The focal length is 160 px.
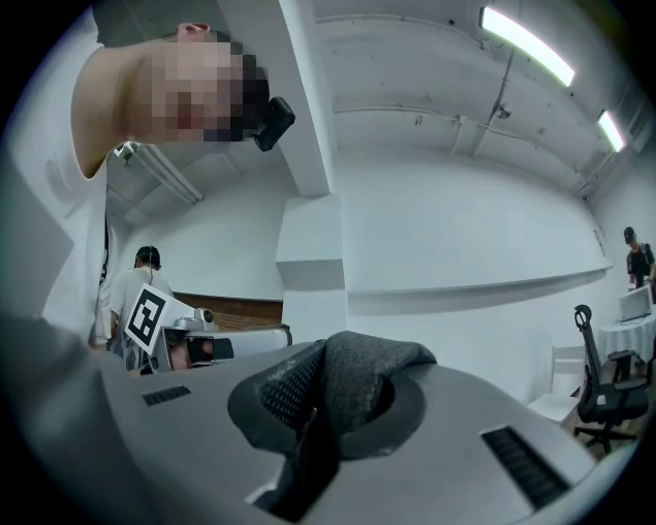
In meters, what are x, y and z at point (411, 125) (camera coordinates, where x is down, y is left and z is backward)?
(-1.527, -0.932, -1.283)

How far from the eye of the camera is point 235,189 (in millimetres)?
1751

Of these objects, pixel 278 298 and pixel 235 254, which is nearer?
pixel 278 298

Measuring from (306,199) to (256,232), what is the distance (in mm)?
598

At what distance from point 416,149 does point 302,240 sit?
5.901 ft

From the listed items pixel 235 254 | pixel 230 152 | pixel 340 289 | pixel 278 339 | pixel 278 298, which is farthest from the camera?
pixel 230 152

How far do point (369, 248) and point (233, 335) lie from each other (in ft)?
3.37

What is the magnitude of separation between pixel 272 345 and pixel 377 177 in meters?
1.60

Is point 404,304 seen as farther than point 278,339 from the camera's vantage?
Yes

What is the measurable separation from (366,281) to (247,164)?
213.0 centimetres

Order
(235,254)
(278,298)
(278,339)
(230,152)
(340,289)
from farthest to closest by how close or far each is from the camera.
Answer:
(230,152), (235,254), (278,298), (340,289), (278,339)

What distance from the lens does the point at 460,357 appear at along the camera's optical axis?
803 millimetres

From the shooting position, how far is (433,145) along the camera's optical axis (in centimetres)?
142.1

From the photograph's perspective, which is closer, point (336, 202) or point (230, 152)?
point (336, 202)

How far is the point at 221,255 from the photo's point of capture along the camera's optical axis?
1.36m

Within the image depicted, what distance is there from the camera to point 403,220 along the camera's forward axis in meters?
1.12

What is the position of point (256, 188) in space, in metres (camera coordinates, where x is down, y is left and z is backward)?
(-0.873, 0.842, -1.653)

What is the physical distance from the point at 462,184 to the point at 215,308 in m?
2.74

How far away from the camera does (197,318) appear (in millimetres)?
166

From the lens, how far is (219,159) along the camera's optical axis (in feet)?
5.38

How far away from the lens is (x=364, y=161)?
1.48 meters

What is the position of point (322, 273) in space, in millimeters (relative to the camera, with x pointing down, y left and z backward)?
(66, 31, -939)

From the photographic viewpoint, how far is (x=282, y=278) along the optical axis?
1007 millimetres
